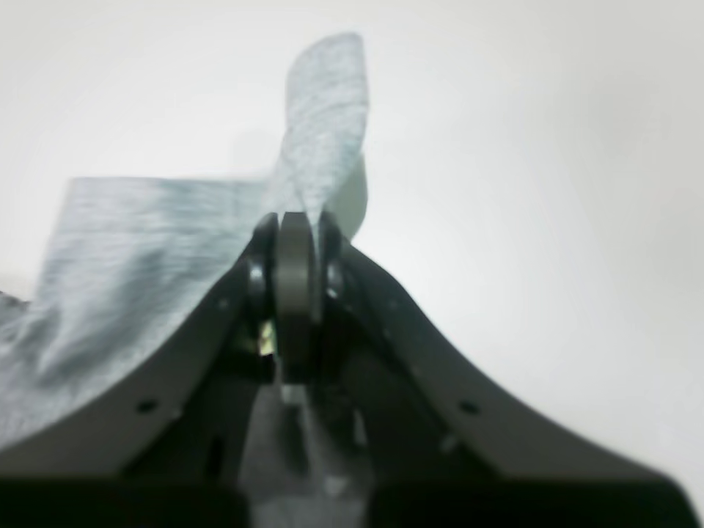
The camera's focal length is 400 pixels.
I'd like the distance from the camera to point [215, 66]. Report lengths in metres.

around 0.171 metres

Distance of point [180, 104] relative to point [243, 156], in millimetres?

around 38 millimetres

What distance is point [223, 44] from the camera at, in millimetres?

around 173 millimetres

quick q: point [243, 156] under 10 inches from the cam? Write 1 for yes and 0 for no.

1

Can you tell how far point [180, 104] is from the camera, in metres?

around 0.168 metres

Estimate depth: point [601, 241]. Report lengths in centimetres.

around 15.5 centimetres

